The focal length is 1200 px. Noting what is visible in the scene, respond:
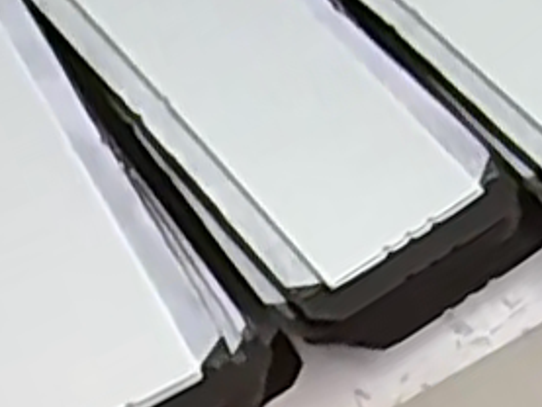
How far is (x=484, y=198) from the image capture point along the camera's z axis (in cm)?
31.5

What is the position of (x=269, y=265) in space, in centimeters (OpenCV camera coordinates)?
(0.0, 1.6, 30.6)

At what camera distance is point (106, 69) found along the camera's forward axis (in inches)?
13.39

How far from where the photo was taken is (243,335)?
0.300 meters

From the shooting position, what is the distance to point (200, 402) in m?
0.285

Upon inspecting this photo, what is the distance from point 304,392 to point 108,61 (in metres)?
0.108

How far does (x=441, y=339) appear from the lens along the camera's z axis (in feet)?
1.048

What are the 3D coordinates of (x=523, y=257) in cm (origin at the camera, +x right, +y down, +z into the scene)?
(6.9, 1.5, 32.7)

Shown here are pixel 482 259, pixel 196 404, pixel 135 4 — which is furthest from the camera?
pixel 135 4

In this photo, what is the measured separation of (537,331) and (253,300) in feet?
0.258

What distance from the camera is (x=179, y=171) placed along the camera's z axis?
0.323 metres

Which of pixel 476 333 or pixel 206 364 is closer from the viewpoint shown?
pixel 206 364

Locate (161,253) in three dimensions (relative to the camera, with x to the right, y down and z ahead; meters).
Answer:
(-0.027, 0.013, 0.310)

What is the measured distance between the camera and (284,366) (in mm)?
314

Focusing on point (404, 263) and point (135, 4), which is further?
point (135, 4)

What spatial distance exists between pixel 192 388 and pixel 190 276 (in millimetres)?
31

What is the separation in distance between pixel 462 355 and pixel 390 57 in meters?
0.089

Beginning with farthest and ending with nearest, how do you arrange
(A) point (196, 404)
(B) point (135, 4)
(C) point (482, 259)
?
1. (B) point (135, 4)
2. (C) point (482, 259)
3. (A) point (196, 404)

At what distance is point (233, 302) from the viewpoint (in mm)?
306

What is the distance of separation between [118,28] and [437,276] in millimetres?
126

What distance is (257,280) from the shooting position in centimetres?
30.7

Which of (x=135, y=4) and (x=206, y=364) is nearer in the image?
(x=206, y=364)

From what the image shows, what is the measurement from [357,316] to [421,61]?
8.7 cm
